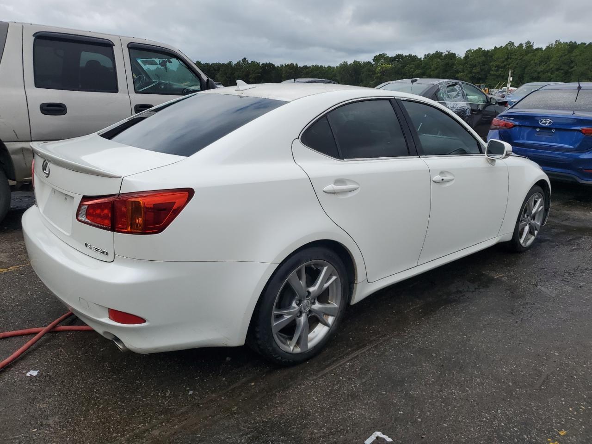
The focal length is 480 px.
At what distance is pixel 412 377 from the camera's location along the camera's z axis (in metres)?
2.62

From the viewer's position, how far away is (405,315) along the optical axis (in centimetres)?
333

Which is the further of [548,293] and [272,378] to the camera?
[548,293]

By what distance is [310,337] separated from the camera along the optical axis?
274 cm

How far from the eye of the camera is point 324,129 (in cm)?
275

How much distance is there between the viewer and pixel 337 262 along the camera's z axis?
2.71 metres

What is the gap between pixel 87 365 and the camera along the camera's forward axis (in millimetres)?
2639

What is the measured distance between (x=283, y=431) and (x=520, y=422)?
114 cm

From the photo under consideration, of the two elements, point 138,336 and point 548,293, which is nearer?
point 138,336

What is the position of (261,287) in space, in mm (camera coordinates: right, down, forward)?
(-169, 319, 2316)

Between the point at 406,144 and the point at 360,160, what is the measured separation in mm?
513

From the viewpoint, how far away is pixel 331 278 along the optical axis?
8.95ft

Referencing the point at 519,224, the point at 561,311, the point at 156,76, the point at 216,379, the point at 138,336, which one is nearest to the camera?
the point at 138,336

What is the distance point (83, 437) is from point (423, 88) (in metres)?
8.61

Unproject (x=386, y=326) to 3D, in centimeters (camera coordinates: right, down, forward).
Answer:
(60, 69, 317)

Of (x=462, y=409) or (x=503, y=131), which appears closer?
(x=462, y=409)

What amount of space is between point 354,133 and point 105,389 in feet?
6.51

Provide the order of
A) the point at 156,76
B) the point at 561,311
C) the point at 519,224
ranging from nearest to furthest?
the point at 561,311, the point at 519,224, the point at 156,76

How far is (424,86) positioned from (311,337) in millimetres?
7691

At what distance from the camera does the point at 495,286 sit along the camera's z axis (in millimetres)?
3867

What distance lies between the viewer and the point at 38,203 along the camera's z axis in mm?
2799

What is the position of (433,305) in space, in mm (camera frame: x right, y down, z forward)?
(1009, 609, 3504)

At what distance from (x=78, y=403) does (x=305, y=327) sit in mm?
1195
